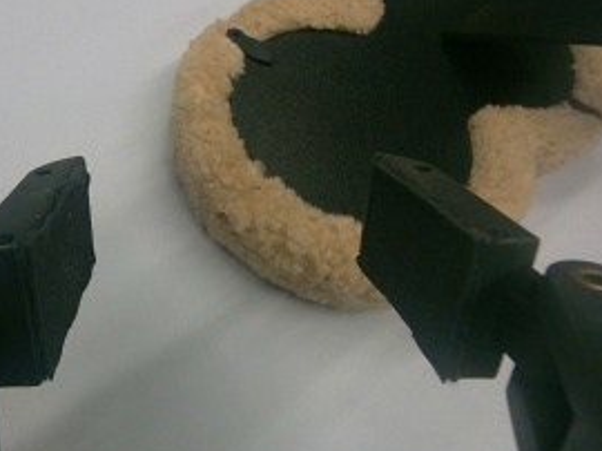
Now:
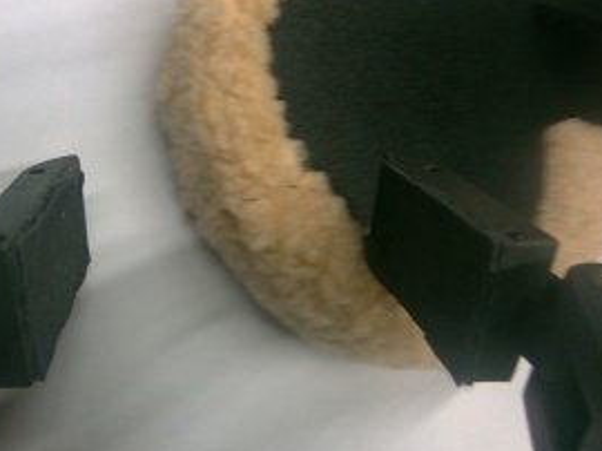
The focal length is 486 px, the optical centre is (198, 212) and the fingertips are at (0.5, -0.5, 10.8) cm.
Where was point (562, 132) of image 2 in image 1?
[480, 117]
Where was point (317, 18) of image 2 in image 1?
[263, 84]
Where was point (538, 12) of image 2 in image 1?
[446, 39]
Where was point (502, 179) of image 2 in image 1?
[436, 158]
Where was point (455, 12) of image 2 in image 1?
[373, 55]
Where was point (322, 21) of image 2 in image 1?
[267, 85]
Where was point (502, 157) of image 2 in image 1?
[432, 142]
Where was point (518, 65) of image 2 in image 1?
[434, 79]
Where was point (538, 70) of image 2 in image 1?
[452, 78]
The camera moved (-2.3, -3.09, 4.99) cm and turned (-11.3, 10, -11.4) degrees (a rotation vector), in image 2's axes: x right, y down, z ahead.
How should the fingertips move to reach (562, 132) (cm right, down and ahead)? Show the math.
Match in image 1: (480, 117)
Lens distortion: small
Corrected for the turn = (480, 117) rotated by (11.3, -10, 11.4) degrees = (408, 74)
Disparity in x = 408 − 562 = -154 px
Pixels from centre = 408 − 198 = 210 px
Depth = (focal length × move right − pixels from centre × move ahead) ÷ disparity = (486 × (-2.3) − 210 × 4.99) ÷ (-154) = (-1117.8 − 1047.9) ÷ (-154) = -2165.7 ÷ (-154) = 14.1 cm
Right of the camera = (x − centre x) × depth ÷ focal length = (562 − 198) × 14.1 ÷ 486 = 10.6 cm
Down from the camera = (y − centre y) × depth ÷ focal length = (132 − 212) × 14.1 ÷ 486 = -2.3 cm
From the fingertips = (right, down, depth) − fingertips = (10.6, -2.3, 14.1) − (0.5, -0.5, 10.8) = (10.1, -1.8, 3.3) cm
Between the fingers? no
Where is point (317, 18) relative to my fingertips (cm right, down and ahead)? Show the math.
Match in image 1: (263, 84)
Lens distortion: small
Corrected for the turn = (263, 84) rotated by (11.3, -10, 11.4) degrees = (215, -14)
Disparity in x = 215 − 317 = -102 px
Pixels from centre = 215 − 198 = 17 px
Depth = (focal length × move right − pixels from centre × move ahead) ÷ disparity = (486 × (-2.3) − 17 × 4.99) ÷ (-102) = (-1117.8 − 84.83) ÷ (-102) = -1202.63 ÷ (-102) = 11.8 cm
Right of the camera = (x − centre x) × depth ÷ focal length = (317 − 198) × 11.8 ÷ 486 = 2.9 cm
Down from the camera = (y − centre y) × depth ÷ focal length = (18 − 212) × 11.8 ÷ 486 = -4.7 cm
From the fingertips = (right, down, depth) − fingertips = (2.9, -4.7, 11.8) − (0.5, -0.5, 10.8) = (2.4, -4.2, 1.0) cm
Between the fingers? no
